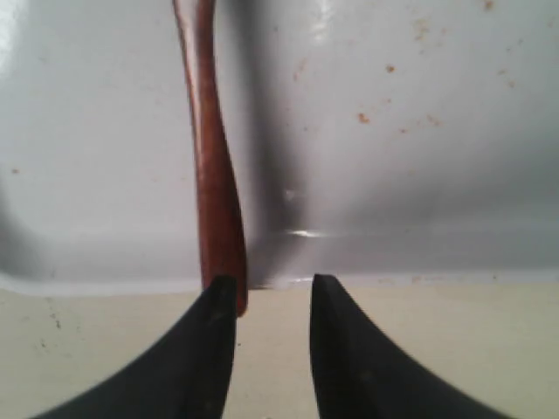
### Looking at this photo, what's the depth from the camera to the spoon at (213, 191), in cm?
Around 11.2cm.

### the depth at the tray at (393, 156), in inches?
Around 5.4in.

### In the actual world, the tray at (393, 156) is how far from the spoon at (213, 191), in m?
Around 0.061m.

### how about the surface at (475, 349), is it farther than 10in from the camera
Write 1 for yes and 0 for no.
0

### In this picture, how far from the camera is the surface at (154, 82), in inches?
Around 4.8in.

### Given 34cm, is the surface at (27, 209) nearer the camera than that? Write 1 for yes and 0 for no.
1

